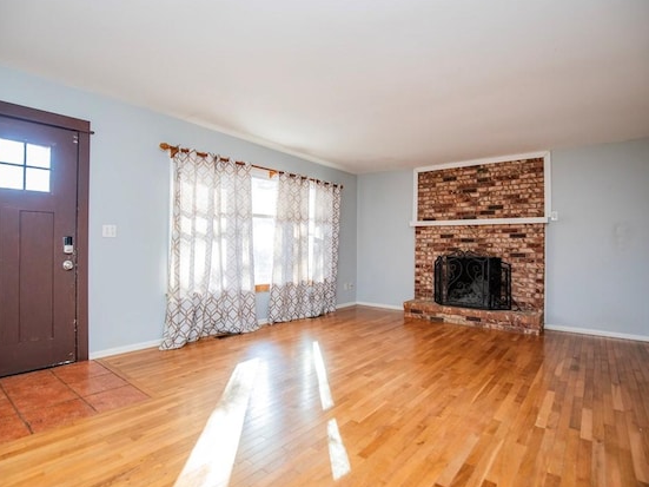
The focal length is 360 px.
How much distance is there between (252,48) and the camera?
2550 millimetres

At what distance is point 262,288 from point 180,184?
181 cm

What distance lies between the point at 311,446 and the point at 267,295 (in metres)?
3.18

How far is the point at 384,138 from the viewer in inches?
184

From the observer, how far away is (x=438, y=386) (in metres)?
2.91

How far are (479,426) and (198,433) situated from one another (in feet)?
5.59

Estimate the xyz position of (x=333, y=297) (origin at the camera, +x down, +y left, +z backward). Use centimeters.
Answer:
(91, -15, -608)

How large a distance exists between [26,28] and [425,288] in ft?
18.8

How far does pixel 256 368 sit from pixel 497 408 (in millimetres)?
1920

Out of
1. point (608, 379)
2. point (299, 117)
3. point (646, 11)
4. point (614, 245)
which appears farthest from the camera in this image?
point (614, 245)

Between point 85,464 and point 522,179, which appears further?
point 522,179

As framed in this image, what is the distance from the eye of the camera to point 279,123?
4.11m

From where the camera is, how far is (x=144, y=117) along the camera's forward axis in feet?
12.1

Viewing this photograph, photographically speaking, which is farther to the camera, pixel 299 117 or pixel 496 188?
pixel 496 188

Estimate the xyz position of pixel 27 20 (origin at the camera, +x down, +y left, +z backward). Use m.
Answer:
(-1.43, 1.90, -2.24)

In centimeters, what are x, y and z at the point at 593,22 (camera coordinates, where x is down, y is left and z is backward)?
(-135, -164, -229)

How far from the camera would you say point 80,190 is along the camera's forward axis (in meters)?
3.23

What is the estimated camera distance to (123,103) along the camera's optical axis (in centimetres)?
353

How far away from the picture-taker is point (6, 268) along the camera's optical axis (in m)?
2.84

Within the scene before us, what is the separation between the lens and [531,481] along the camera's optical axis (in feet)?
5.72

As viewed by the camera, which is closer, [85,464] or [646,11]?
[85,464]

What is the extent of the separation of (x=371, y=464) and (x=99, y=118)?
365cm

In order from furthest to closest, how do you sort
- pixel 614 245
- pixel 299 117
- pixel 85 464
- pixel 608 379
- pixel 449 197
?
pixel 449 197
pixel 614 245
pixel 299 117
pixel 608 379
pixel 85 464
